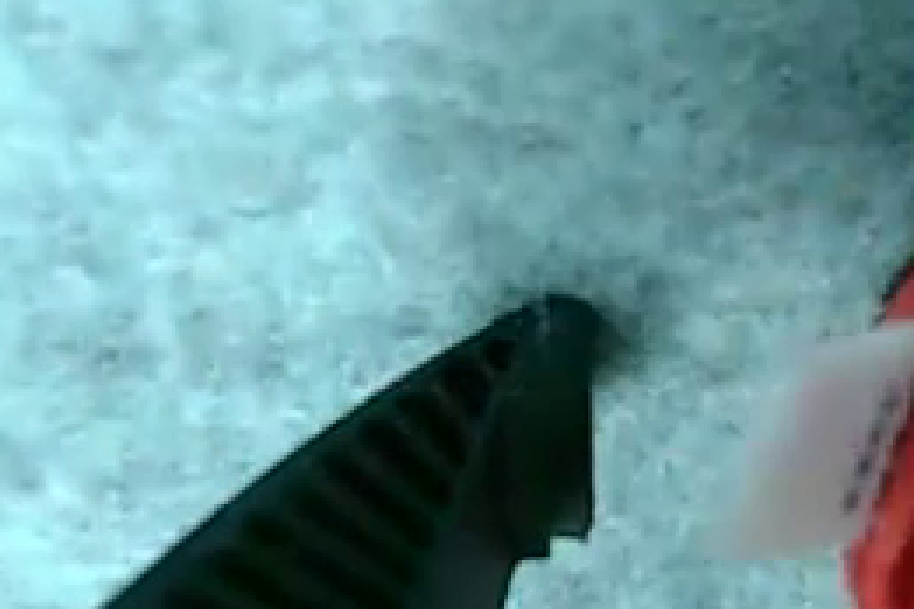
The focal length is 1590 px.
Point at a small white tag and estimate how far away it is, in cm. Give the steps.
Pixel: (824, 435)
Edge pixels: (776, 411), (888, 462)
Span in the image = √((888 - 776)² + (462 - 411)²) = 123 px
Real span ≈ 1.1 cm
Depth = focal length × real span / span in the image = 1590 × 1.1 / 123 = 14.2 cm
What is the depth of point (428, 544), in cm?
10.2
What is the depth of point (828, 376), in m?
0.14
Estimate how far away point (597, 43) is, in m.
0.12
